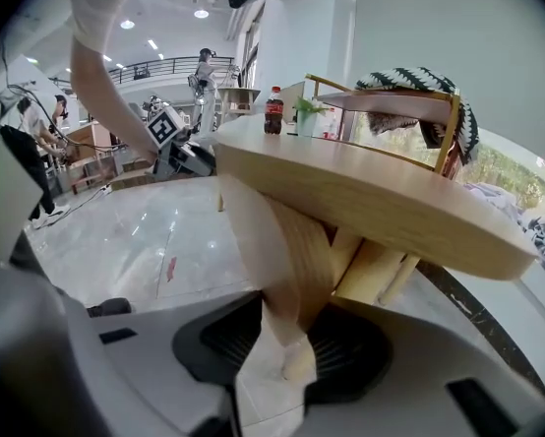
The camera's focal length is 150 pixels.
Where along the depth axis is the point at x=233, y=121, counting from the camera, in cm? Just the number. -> 163.4
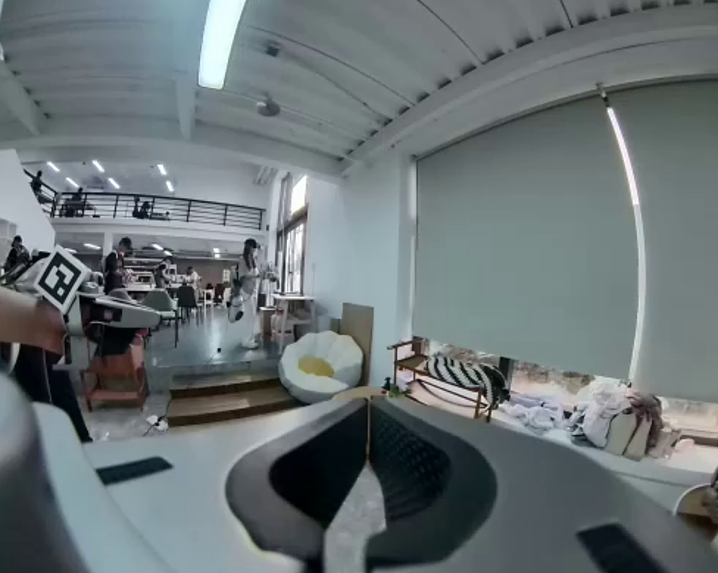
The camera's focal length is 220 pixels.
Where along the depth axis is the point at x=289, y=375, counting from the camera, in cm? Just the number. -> 209.6
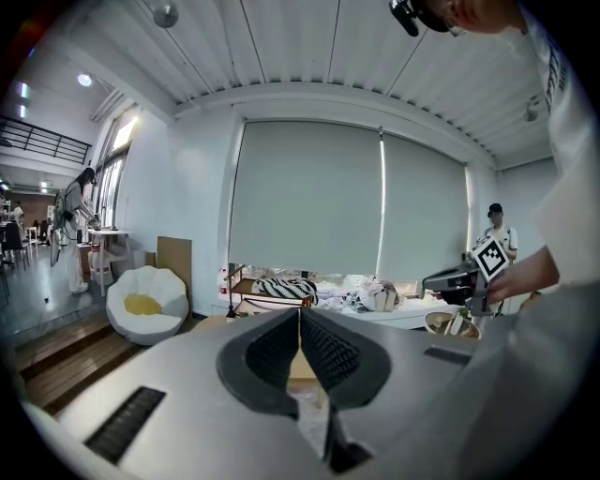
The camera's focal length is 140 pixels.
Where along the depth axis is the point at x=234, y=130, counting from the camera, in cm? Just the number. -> 133.4
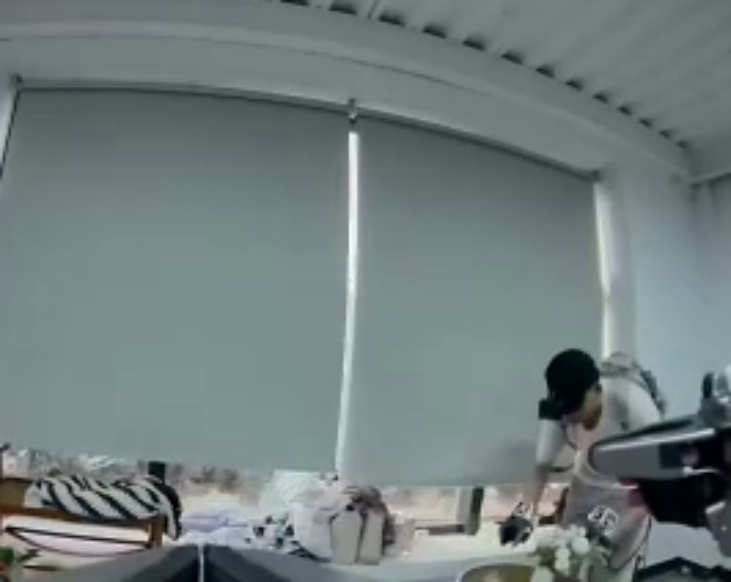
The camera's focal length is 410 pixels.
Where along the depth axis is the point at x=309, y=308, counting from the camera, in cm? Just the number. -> 193.0
